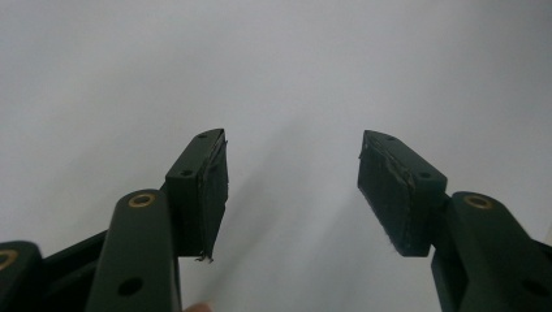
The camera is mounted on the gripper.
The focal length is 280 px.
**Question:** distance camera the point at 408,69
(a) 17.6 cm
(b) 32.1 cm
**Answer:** a

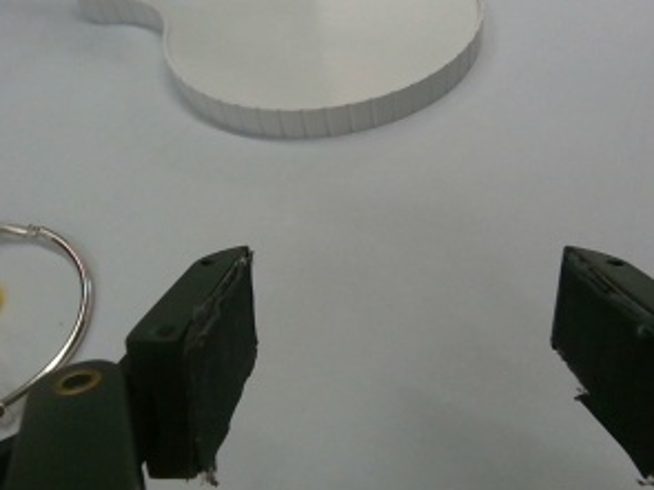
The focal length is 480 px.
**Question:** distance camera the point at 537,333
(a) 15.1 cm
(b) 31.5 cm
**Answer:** a

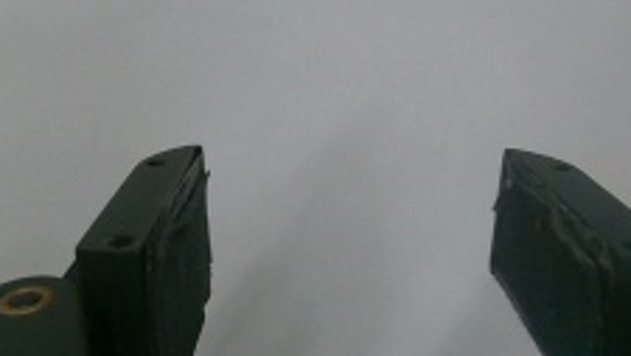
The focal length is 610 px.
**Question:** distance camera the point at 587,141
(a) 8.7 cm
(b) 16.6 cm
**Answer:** b

